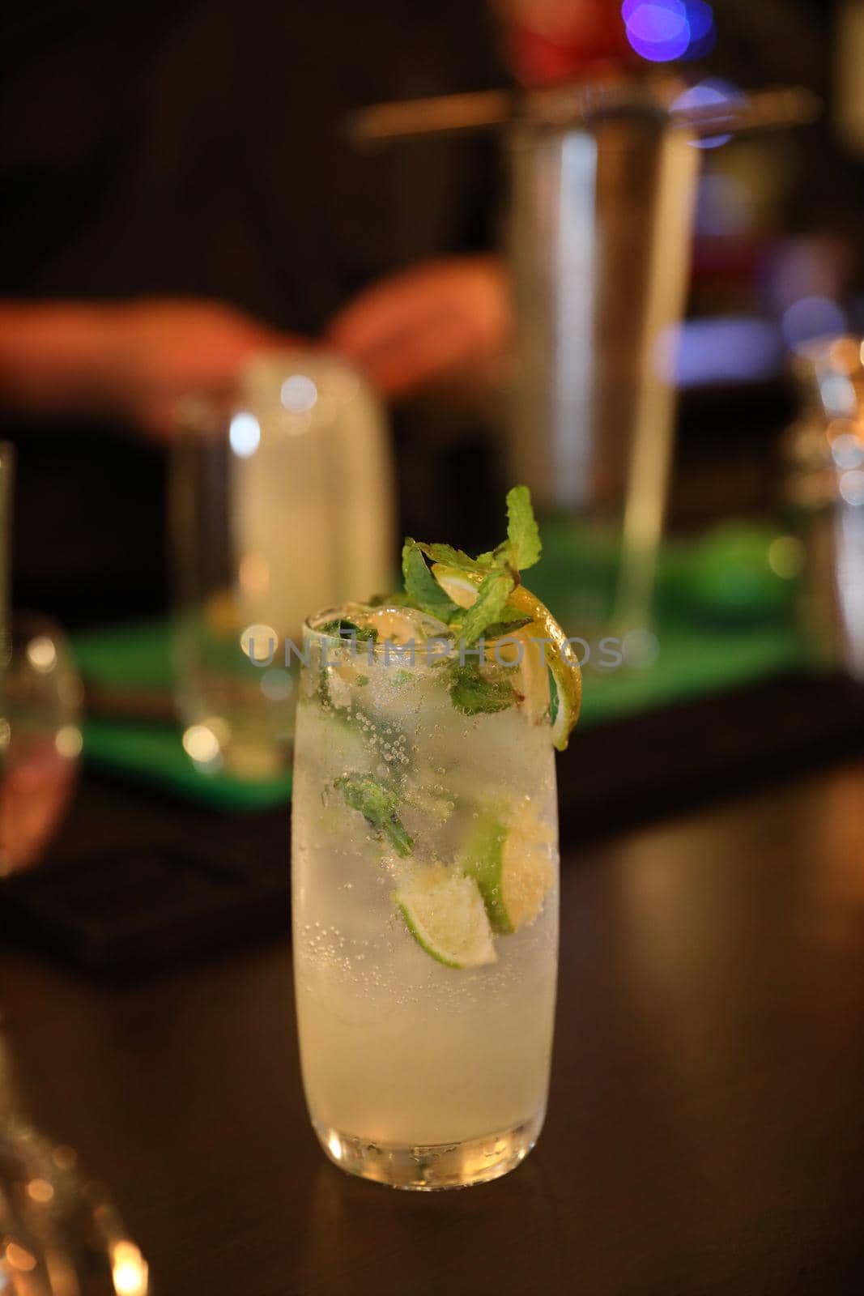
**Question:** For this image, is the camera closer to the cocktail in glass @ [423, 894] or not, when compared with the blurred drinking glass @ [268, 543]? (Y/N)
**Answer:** Y

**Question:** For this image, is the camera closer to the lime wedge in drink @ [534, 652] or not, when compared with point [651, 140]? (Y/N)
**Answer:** Y

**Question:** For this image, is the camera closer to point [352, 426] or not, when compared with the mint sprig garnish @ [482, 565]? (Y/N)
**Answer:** N

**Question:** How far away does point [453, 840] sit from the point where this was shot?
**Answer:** 22.2 inches

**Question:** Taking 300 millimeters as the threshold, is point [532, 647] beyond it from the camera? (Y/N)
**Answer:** Y

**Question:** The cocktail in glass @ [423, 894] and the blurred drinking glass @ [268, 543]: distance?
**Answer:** 14.7 inches

